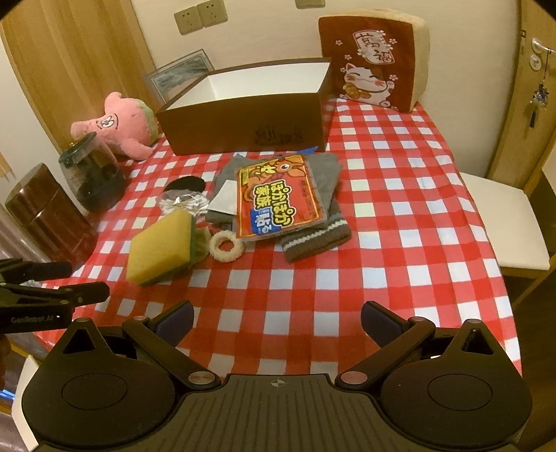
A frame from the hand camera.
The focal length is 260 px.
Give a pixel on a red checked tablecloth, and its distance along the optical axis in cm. x=400, y=216, 32.6 cm
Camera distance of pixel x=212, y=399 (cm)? 4.8 cm
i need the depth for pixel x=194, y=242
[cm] 31.5 cm
